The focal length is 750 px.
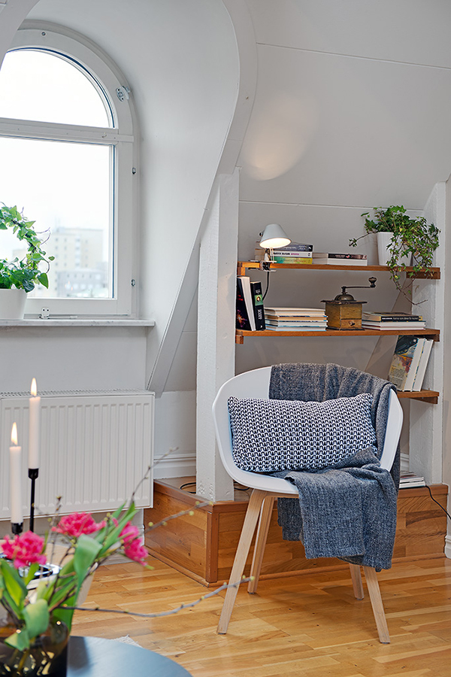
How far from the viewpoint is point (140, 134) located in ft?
11.1

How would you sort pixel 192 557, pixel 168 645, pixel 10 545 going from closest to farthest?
pixel 10 545 → pixel 168 645 → pixel 192 557

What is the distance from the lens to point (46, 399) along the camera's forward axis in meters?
2.97

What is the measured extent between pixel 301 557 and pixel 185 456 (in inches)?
29.0

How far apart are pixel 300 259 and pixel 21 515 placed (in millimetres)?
1975

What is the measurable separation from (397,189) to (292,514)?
145 centimetres

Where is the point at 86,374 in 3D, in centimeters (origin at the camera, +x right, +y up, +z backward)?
(-60, -15, -323)

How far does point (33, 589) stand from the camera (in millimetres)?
1482

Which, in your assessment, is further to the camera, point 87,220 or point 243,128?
point 87,220

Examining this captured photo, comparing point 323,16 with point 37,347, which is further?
point 37,347

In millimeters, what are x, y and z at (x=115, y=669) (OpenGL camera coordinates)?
(-187, -561, -1270)

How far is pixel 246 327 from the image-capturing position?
2953mm

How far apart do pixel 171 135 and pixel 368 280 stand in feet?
3.57

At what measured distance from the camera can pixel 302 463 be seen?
263 cm

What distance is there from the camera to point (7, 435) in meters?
2.89

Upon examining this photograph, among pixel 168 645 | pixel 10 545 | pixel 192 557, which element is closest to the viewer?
pixel 10 545

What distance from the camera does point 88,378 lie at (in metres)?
3.24

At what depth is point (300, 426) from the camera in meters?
2.64

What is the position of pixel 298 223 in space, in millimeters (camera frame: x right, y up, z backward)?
(306, 482, -3131)

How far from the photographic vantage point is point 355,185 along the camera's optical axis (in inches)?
122

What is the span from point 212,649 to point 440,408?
155cm

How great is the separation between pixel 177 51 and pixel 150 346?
48.1 inches

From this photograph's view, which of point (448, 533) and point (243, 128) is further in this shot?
point (448, 533)
